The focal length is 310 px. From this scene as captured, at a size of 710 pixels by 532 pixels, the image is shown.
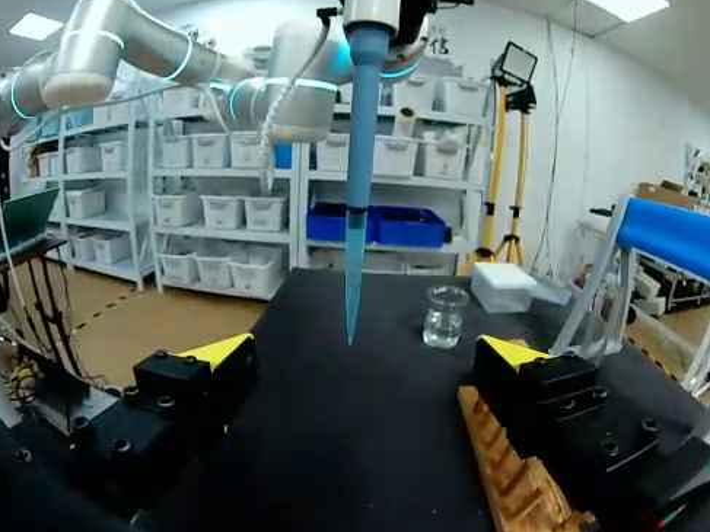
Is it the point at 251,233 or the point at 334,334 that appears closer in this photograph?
the point at 334,334

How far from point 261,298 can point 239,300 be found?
21.0 cm

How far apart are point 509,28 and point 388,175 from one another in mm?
1842

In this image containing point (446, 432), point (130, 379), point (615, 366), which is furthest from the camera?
point (130, 379)

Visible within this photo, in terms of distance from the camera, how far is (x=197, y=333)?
169.7cm

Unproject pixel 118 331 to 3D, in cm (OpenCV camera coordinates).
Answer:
(-153.4, 47.5, 154.0)

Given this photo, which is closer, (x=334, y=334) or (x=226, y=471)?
(x=226, y=471)

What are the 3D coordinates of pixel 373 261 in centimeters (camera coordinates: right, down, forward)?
(13.2, -3.1, 215.3)

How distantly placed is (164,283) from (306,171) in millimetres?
1457

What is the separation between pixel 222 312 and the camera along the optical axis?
6.447ft

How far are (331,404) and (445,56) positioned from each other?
2.519m

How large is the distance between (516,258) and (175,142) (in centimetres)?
257.4

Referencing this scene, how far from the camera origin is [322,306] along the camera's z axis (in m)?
0.578

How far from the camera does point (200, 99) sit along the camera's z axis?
1.683 m

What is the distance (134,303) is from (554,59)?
13.260 ft

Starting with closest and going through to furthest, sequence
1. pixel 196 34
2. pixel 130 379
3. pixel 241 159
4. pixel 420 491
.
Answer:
1. pixel 420 491
2. pixel 130 379
3. pixel 241 159
4. pixel 196 34

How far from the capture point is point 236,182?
7.510 ft

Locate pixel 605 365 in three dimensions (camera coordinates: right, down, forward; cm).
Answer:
(39.8, 17.6, 35.5)

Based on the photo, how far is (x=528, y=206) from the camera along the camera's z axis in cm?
226.8

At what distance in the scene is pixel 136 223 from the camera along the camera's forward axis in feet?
6.918

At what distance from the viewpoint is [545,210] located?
7.444 feet

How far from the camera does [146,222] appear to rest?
2.220 metres

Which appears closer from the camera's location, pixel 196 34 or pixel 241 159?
pixel 241 159
